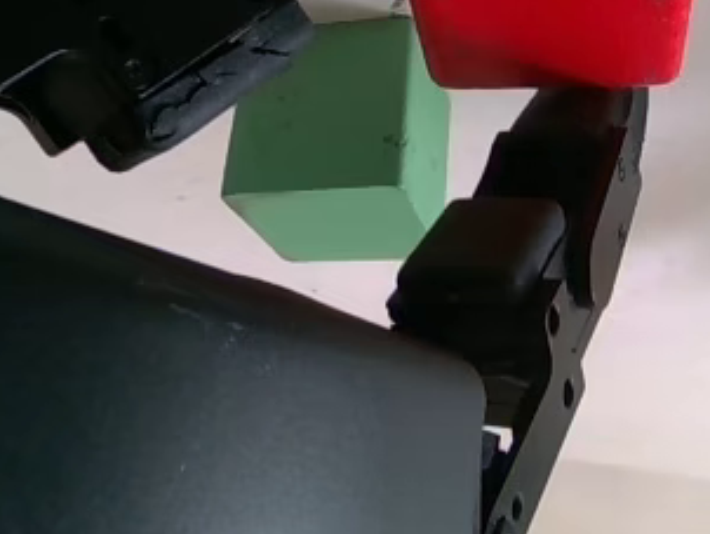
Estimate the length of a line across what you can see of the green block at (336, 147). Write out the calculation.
Actual span ≈ 6.3 cm
Endpoints: (336, 24), (336, 259)
Span in pixels = 259 - 24 = 235 px
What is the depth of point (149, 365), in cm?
6.4
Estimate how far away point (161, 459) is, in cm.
6.4
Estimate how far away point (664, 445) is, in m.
0.667
